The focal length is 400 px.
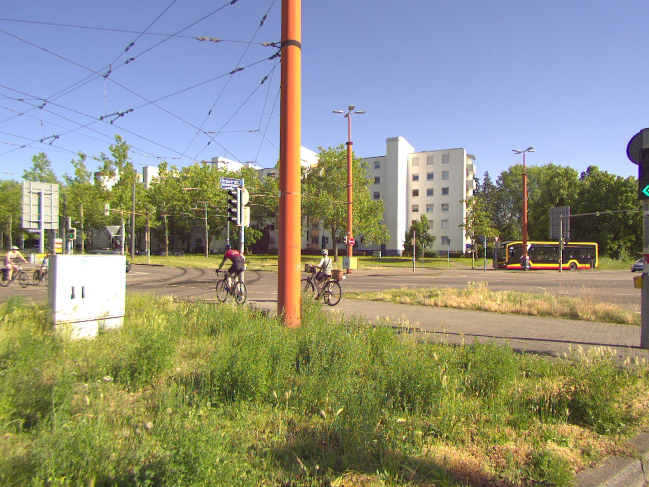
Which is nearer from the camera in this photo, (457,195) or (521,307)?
(521,307)

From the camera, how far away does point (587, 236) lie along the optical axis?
194ft

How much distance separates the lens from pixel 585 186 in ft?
207

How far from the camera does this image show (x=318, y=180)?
2168 inches

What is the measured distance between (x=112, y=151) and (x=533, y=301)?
45438mm

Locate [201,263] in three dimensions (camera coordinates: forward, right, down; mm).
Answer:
(38170, -11923, 1889)

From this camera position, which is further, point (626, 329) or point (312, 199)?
point (312, 199)

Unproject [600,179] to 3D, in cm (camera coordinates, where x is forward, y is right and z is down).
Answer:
(5946, 4009, -896)

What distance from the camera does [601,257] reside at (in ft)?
195

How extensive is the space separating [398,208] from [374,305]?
61.5 meters

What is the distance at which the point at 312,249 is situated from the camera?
77.2 m

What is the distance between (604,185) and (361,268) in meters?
46.4

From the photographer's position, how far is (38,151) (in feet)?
178

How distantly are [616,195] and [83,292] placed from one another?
6624 centimetres

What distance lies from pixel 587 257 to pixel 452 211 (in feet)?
89.2

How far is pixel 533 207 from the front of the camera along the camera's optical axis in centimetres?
7827

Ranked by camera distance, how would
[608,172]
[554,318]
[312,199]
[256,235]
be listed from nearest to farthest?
[554,318] → [312,199] → [608,172] → [256,235]

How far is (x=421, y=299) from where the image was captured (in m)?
12.2

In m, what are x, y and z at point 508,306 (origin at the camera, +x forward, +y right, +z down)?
(10.80, 4.90, 1.61)

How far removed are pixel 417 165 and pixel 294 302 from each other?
229ft

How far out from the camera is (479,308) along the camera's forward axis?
10.9 metres

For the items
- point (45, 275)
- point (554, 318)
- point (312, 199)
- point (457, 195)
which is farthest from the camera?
point (457, 195)

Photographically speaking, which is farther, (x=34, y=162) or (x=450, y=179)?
(x=450, y=179)
